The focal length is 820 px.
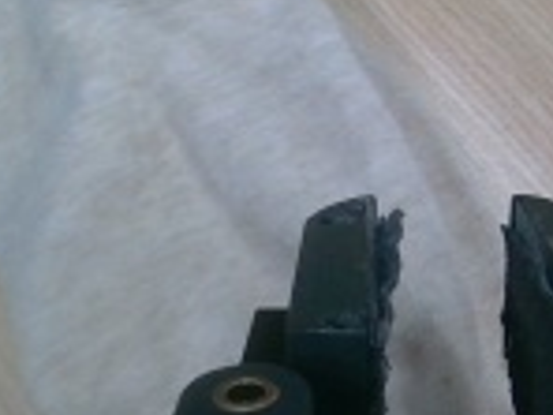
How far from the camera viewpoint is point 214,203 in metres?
0.151

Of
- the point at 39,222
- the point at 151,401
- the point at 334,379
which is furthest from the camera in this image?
the point at 39,222

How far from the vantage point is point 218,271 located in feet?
0.474

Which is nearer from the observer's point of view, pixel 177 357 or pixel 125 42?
pixel 177 357

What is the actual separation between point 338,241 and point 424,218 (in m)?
0.059

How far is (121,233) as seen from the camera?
152 millimetres

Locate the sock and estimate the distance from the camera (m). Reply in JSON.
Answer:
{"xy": [132, 151], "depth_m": 0.161}

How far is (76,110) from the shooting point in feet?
0.552

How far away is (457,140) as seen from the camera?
0.526ft

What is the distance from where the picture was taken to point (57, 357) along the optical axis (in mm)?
147

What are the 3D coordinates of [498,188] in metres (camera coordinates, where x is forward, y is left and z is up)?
(0.154, -0.043, 0.004)

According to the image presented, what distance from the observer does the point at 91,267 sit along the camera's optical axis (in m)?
0.151

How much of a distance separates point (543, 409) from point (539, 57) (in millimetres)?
106

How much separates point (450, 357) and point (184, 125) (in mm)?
71

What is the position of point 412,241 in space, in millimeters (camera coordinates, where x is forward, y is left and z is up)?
(135, -23, -6)

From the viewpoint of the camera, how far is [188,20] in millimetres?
171

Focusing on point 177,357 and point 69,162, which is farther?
point 69,162

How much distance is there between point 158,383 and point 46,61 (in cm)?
7.9
